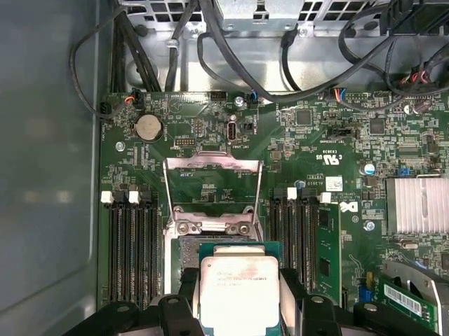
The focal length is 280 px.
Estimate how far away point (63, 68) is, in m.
0.17
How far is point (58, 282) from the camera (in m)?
0.17
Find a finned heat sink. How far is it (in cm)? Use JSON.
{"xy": [418, 206], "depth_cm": 20.3}
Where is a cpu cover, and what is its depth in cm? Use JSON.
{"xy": [210, 162], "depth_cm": 21.8}
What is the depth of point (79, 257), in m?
0.19
